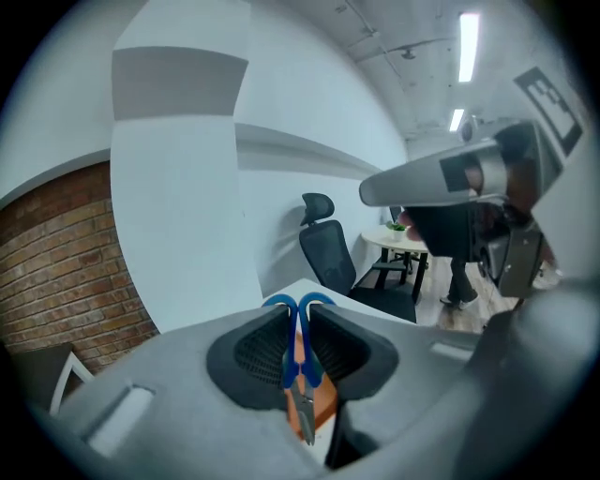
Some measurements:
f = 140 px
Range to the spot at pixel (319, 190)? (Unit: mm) 1027mm
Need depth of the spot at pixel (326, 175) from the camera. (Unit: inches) 42.0in
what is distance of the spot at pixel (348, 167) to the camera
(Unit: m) 1.279m
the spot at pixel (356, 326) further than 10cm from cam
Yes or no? no
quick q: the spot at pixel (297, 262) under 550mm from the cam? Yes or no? no
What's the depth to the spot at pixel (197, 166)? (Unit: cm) 36.0cm
